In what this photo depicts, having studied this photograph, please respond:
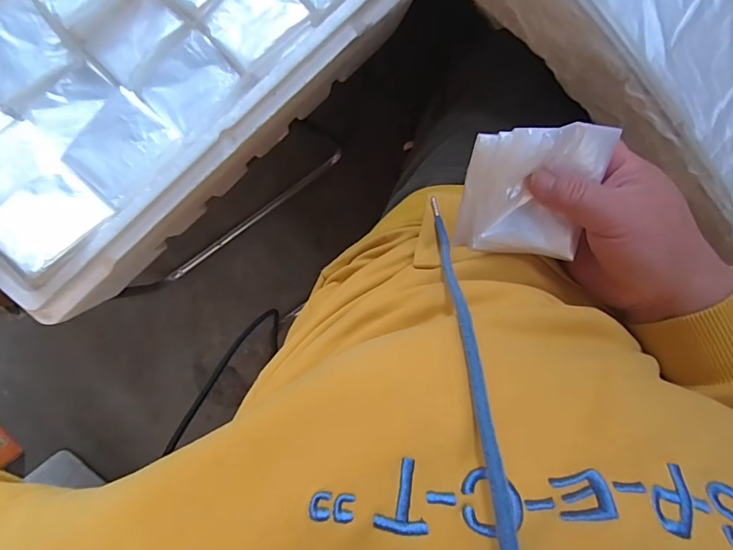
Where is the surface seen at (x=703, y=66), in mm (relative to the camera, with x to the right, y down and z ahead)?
(261, -162, 327)

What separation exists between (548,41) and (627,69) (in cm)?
7.3

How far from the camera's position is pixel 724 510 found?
0.498 ft

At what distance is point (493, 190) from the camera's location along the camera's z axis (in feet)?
0.900

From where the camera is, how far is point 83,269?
379 millimetres

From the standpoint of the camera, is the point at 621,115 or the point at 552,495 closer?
the point at 552,495

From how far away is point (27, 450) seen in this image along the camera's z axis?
930mm

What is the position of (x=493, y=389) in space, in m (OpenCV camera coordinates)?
(0.060, 0.053, 0.198)

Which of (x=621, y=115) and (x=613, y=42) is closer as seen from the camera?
(x=613, y=42)

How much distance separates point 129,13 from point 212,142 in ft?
0.488

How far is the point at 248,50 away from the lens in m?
0.368

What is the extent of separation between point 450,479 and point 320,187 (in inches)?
33.32

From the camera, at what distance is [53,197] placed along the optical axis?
366 millimetres

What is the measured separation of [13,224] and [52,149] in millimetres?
85

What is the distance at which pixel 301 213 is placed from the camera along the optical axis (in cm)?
96.0

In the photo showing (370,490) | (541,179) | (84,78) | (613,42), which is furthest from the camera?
(84,78)

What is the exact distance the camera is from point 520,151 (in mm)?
250

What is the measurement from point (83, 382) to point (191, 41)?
33.76 inches

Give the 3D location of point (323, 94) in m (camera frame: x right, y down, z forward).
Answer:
(-0.049, -0.205, 0.480)

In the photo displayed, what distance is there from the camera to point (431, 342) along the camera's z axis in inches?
8.05

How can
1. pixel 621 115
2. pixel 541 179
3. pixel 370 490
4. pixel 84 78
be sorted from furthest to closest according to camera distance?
pixel 84 78, pixel 621 115, pixel 541 179, pixel 370 490

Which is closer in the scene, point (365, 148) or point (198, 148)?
point (198, 148)

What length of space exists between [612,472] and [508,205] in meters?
0.168
